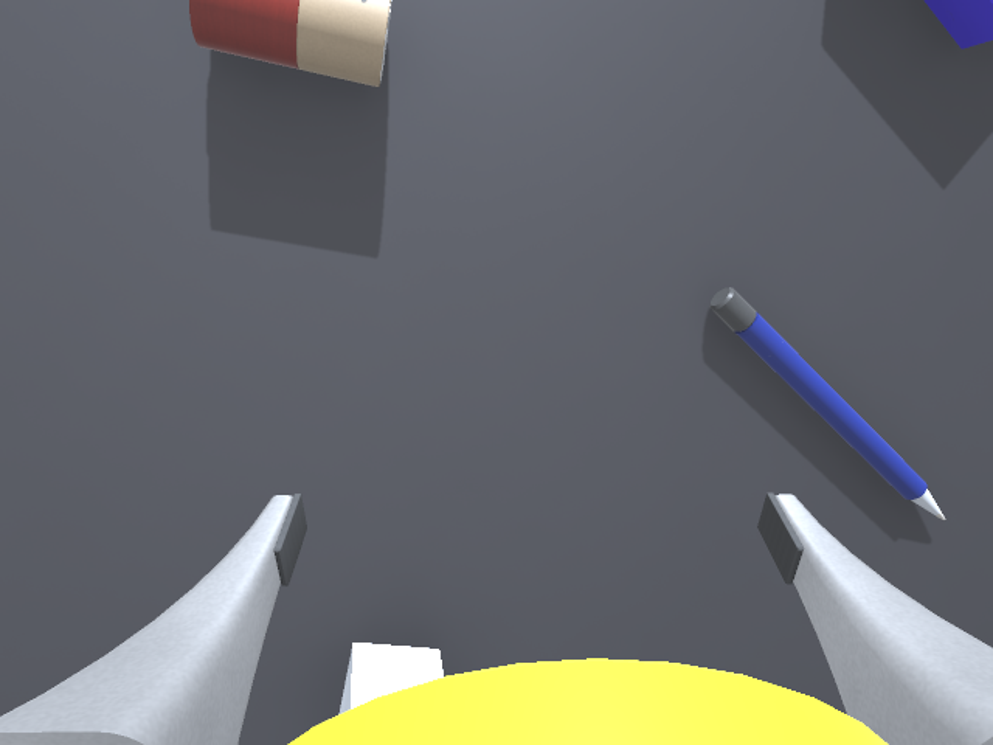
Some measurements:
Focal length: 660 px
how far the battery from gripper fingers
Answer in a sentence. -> From the fingertips, the distance to the battery comes to 0.138 meters.
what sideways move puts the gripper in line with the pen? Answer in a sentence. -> Laterally, the pen lies away from the gripper tips by 0.114 meters right.
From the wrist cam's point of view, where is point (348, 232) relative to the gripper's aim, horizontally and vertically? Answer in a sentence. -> For the TCP to aim directly at point (348, 232), the required in-plane correction is 0.054 meters left and 0.024 meters up.
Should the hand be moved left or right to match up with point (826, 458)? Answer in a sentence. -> To line up with point (826, 458), the gripper must shift right.
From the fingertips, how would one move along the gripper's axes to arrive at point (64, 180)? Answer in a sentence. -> Expressed in the hand's own frame, the displacement to point (64, 180) is 0.133 meters left, 0.043 meters up and 0.095 meters forward.
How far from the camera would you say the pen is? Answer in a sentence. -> In camera coordinates, the pen has a depth of 0.245 meters.
